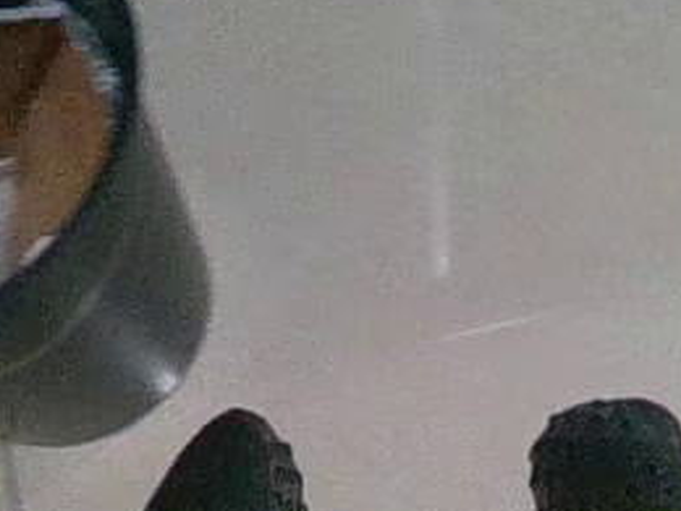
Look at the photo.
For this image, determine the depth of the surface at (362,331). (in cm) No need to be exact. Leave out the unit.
68
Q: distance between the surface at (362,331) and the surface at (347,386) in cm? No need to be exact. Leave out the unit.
4
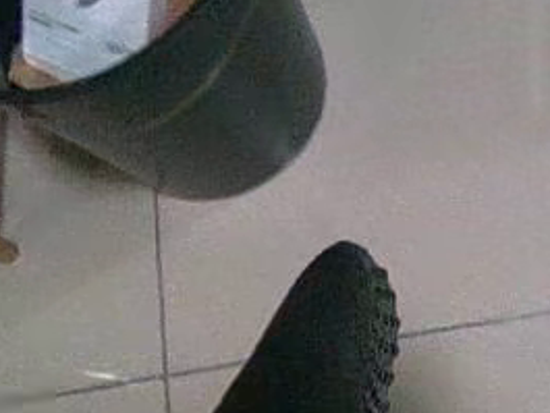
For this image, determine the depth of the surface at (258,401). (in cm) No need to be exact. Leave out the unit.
7
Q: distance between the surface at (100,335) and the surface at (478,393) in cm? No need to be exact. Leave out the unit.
31
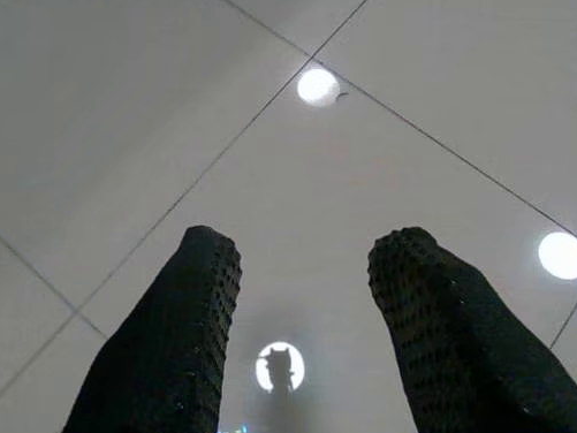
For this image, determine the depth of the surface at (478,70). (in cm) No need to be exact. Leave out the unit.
81
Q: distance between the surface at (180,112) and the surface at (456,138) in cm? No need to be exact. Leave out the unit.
46
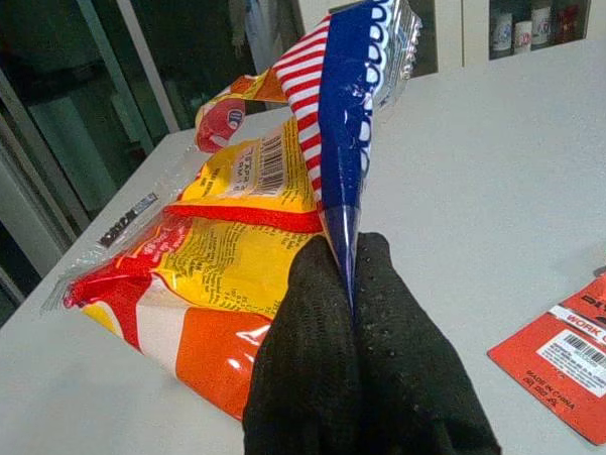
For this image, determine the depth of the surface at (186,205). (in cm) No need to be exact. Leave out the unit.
16
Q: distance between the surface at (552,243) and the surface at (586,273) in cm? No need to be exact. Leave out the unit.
3
